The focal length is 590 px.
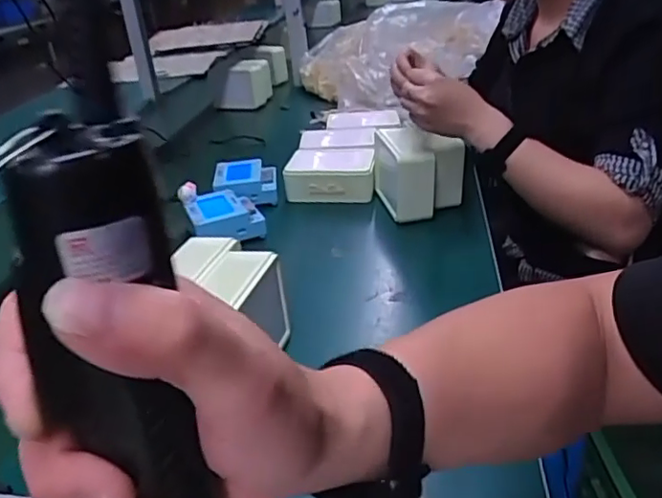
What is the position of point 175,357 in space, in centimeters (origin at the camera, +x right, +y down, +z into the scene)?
(-3.9, 2.7, 14.8)

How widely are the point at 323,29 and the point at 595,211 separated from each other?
2000mm

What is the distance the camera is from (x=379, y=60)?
126.5 centimetres

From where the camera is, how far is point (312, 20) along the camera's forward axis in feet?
8.339

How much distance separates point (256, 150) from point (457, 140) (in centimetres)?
52.1

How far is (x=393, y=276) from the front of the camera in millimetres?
724

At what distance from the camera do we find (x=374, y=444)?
0.230 meters

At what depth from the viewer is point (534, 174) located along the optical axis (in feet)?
2.345

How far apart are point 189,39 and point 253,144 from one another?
1.488 m

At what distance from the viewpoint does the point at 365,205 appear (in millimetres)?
904

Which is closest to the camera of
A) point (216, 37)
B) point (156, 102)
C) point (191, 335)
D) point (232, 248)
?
point (191, 335)

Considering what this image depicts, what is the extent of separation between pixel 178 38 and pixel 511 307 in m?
2.491

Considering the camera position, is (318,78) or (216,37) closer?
(318,78)

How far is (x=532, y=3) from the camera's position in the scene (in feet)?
2.633

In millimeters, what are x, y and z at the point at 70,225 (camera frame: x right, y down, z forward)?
(-64, -6, 144)

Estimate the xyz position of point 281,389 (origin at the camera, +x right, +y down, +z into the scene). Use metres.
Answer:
(-0.015, 0.043, 0.179)

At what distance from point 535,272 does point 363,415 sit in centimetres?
76.3

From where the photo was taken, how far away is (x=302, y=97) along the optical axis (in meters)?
1.451

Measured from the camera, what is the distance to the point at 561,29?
2.366 feet

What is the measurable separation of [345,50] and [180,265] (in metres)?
1.094

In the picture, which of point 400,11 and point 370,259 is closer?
point 370,259

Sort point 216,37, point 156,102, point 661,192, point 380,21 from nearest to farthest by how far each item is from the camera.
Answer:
1. point 661,192
2. point 380,21
3. point 156,102
4. point 216,37

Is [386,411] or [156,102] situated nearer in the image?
[386,411]
